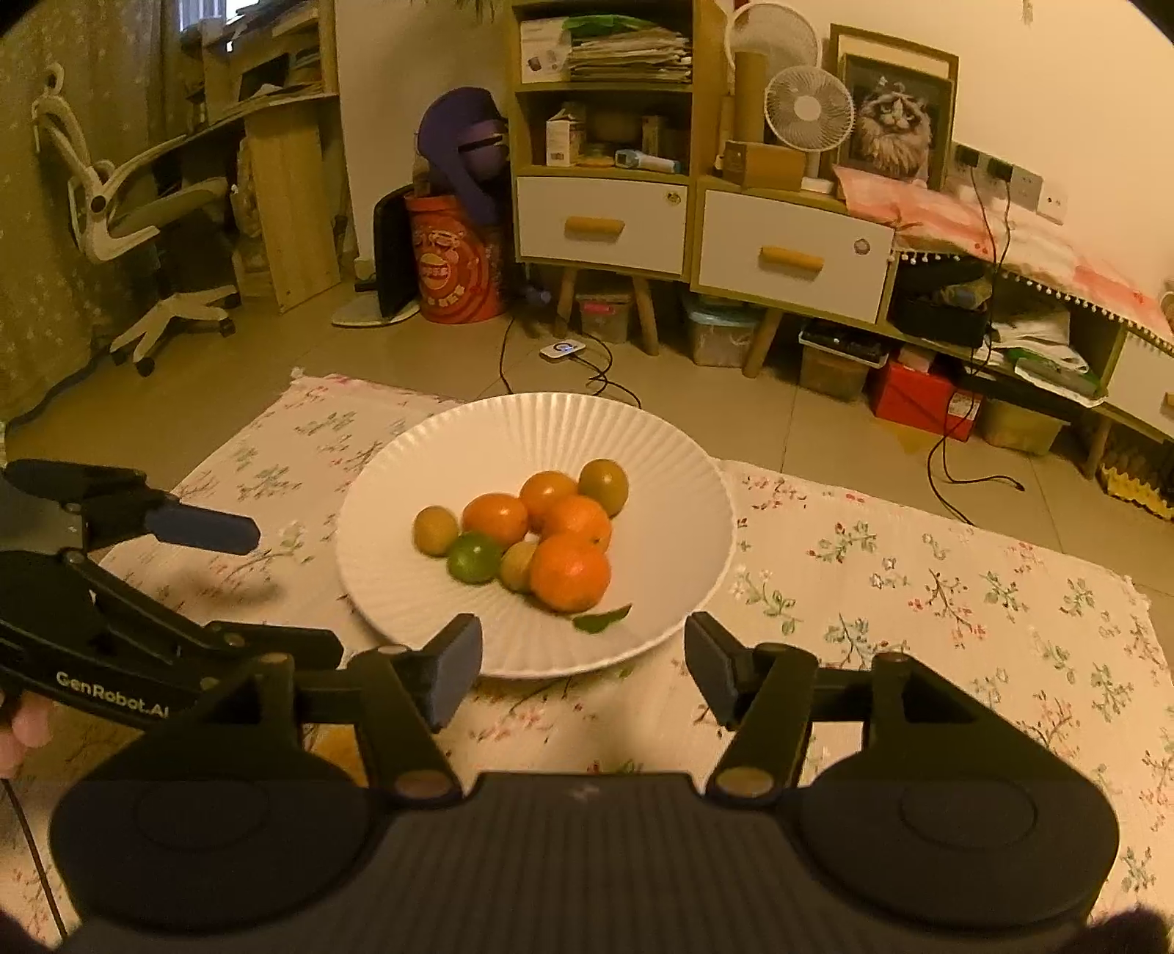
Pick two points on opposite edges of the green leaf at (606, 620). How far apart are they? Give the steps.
Physical size ≈ 2.5 cm
Opposite edges: (574, 627), (627, 616)
Apparent size = √((627 − 574)² + (627 − 616)²) = 54 px
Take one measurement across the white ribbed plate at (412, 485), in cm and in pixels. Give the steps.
Physical size ≈ 20.9 cm
Opposite edges: (334, 536), (736, 536)
Apparent size = 736 − 334 = 402 px
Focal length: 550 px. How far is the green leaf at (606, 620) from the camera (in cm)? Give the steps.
Depth = focal length × physical size ÷ apparent size = 550 × 2.5 ÷ 54 = 25.5 cm
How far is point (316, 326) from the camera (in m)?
1.420
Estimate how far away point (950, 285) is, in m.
0.772
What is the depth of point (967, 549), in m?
0.306
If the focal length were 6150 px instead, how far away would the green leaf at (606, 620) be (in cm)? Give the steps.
Depth = focal length × physical size ÷ apparent size = 6150 × 2.5 ÷ 54 = 284.7 cm
